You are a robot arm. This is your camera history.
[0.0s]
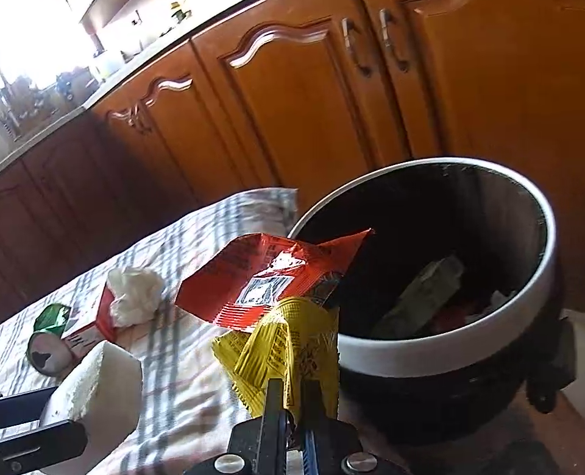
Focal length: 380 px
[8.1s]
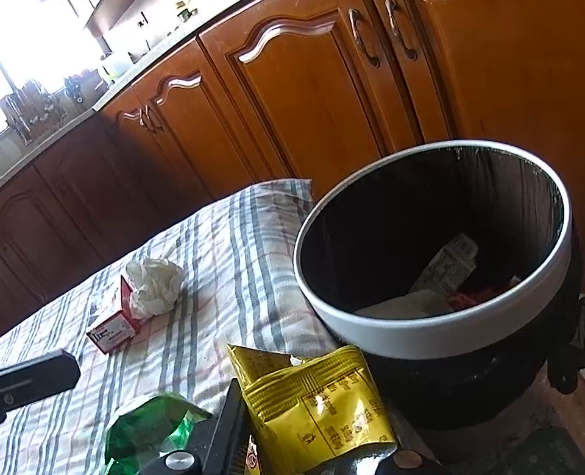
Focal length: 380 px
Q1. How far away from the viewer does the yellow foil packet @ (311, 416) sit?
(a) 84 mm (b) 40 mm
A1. a

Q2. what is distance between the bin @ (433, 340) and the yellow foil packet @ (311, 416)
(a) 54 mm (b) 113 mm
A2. b

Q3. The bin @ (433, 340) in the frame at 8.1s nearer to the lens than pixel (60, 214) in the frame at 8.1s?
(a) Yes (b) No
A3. a

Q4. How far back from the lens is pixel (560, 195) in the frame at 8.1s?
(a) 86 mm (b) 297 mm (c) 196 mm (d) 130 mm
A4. c

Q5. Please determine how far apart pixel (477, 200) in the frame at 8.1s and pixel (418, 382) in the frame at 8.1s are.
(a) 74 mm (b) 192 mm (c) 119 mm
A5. b

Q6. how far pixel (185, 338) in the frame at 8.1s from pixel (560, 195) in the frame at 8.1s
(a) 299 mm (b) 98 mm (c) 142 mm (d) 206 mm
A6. a

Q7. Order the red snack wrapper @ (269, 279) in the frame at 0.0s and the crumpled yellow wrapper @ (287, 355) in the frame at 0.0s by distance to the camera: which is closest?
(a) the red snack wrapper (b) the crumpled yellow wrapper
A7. b

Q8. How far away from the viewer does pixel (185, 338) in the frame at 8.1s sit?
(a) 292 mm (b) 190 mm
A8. a

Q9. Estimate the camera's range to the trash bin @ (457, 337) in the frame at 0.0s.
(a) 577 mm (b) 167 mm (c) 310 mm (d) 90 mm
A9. b

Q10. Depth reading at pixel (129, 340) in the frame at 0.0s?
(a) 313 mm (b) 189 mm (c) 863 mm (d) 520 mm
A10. a

